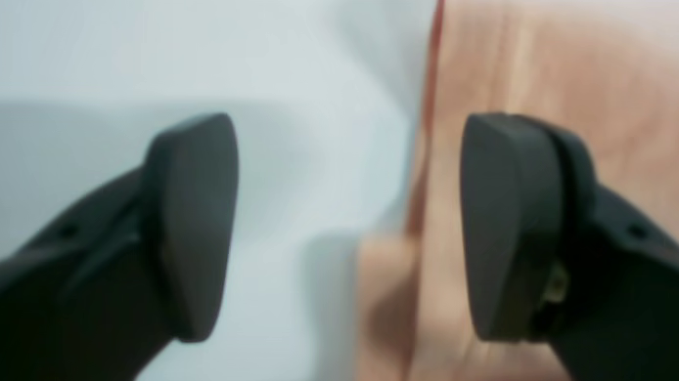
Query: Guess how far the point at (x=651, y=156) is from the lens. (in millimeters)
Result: about 143 millimeters
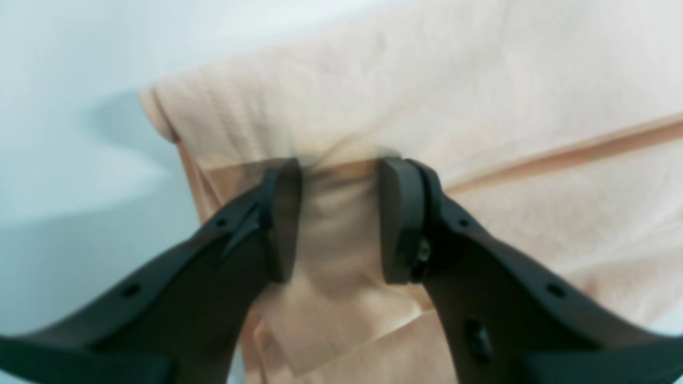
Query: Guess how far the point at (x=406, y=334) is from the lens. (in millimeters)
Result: about 128 millimeters
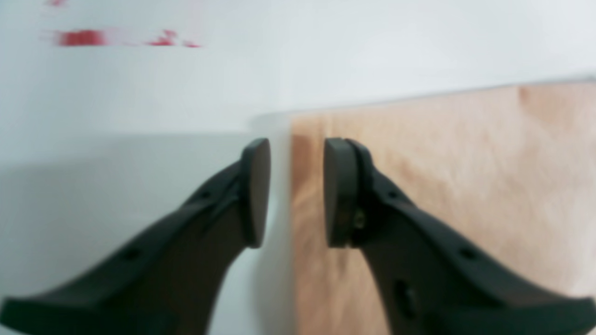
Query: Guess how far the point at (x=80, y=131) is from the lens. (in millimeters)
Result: about 137 millimeters
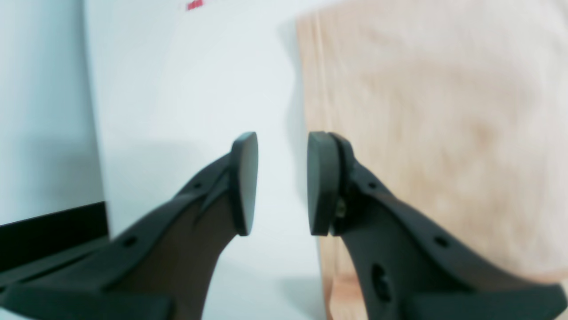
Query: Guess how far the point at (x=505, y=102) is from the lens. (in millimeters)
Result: about 168 millimeters
